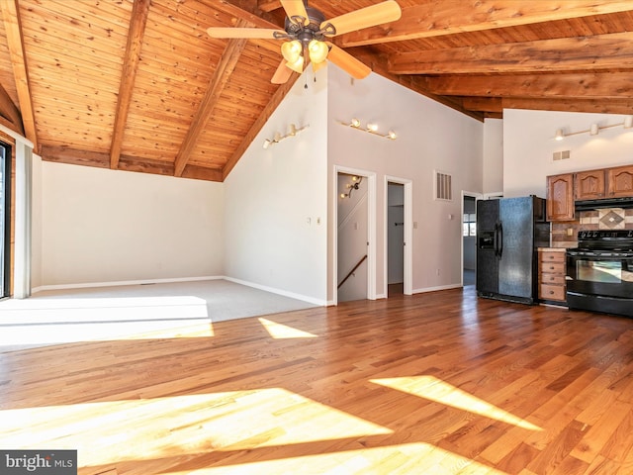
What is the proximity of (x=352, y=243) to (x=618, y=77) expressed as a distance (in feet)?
14.5

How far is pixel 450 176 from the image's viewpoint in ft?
22.9

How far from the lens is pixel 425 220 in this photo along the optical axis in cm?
652

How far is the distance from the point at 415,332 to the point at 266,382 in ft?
6.27

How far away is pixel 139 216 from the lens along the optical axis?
7.69 metres

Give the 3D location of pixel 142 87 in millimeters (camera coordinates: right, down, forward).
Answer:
(-2956, -2552, 5816)

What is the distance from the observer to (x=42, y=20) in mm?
4500

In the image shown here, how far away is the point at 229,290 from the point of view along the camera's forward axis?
6617mm

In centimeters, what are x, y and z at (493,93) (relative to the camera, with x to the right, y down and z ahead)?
(294, -240, 570)

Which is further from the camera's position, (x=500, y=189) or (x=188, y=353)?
(x=500, y=189)

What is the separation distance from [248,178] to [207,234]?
6.72 feet

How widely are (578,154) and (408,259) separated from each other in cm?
310

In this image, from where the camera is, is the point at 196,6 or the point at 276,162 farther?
the point at 276,162

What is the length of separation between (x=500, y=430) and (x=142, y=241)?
7.72 meters

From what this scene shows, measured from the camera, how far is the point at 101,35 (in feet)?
16.0

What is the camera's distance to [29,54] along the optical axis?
16.1 ft

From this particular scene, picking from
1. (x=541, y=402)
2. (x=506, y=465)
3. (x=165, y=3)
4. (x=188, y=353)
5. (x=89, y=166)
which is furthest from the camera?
(x=89, y=166)

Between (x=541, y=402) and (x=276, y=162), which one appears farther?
(x=276, y=162)

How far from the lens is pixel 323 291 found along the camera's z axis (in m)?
5.17

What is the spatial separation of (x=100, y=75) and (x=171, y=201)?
3.14 m

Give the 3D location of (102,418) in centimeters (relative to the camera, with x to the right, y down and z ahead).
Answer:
(-122, 103, 195)

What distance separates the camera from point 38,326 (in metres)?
3.93

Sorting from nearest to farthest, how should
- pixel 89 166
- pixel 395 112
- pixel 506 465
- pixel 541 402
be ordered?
pixel 506 465 < pixel 541 402 < pixel 395 112 < pixel 89 166
